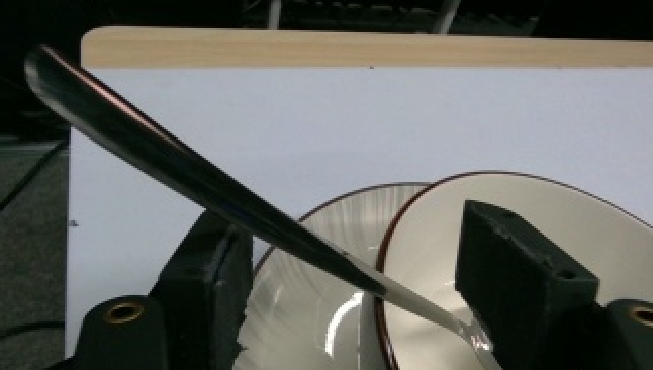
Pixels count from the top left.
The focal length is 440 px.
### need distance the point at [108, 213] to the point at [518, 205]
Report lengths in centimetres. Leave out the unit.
17.2

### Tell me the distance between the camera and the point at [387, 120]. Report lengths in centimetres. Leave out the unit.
29.6

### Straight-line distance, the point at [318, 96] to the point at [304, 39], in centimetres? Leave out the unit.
11.9

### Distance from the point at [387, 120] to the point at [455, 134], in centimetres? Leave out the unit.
4.8

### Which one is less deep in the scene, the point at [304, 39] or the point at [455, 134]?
point at [455, 134]

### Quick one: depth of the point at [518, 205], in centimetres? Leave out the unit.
15.4

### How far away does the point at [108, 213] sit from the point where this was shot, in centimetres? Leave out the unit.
19.7

